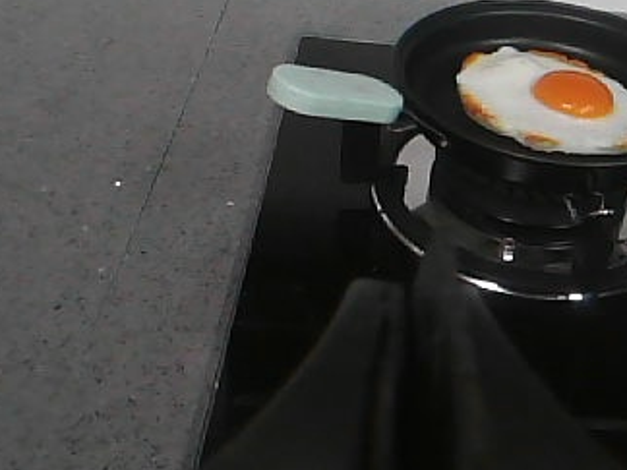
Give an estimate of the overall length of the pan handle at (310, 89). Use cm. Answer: 6.1 cm
